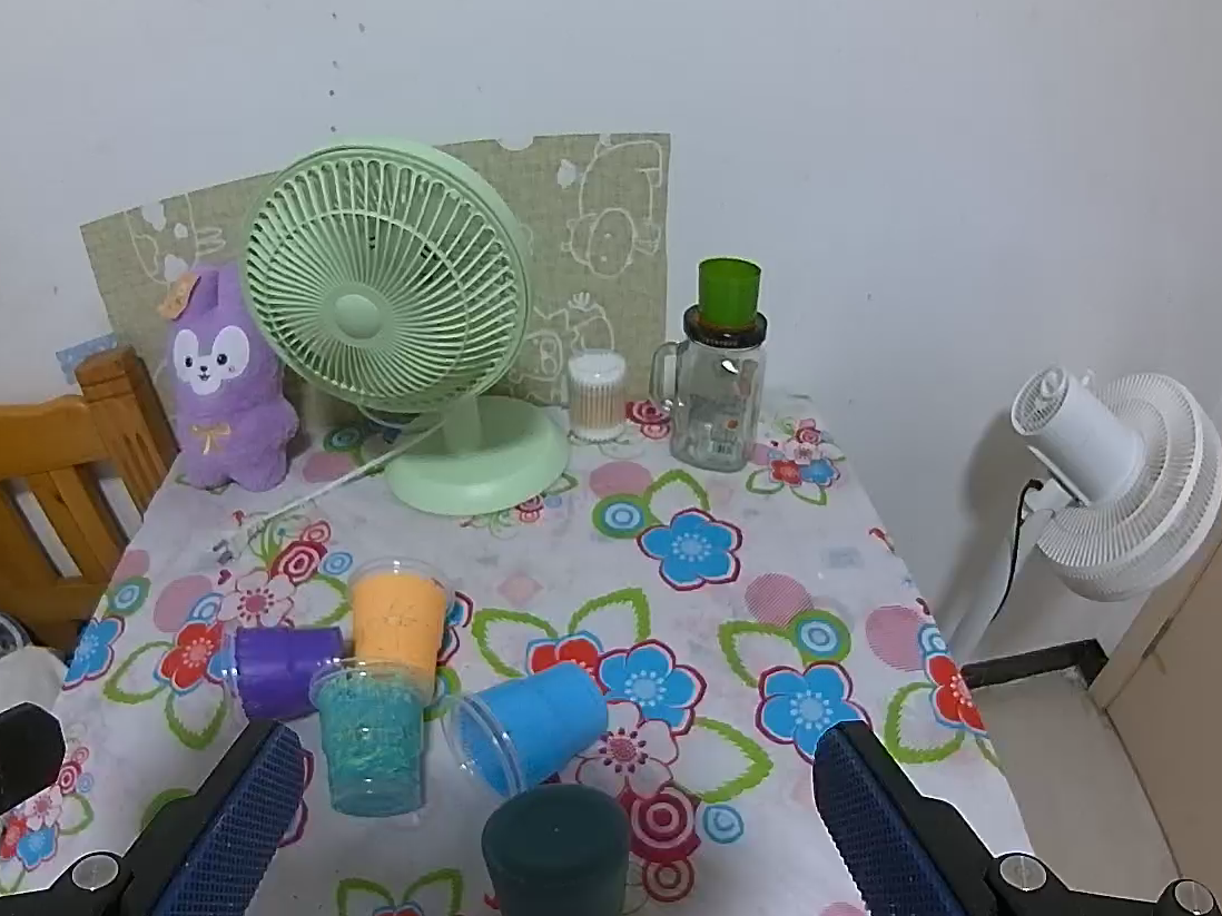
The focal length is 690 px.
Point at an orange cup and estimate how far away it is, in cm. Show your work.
Position in the image: (397, 600)
Opposite edges: (353, 616), (443, 633)
Apparent size = √((443 - 353)² + (633 - 616)²) = 92 px
True size ≈ 6.1 cm
Depth = focal length × true size / apparent size = 690 × 6.1 / 92 = 45.8 cm
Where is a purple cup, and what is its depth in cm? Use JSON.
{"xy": [274, 660], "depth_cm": 40.9}
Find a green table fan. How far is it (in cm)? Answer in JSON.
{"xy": [385, 268], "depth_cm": 40.0}
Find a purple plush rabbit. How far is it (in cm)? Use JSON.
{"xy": [237, 424], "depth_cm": 60.1}
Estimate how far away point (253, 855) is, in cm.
9.3
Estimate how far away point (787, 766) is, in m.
0.40
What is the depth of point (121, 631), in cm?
51.2
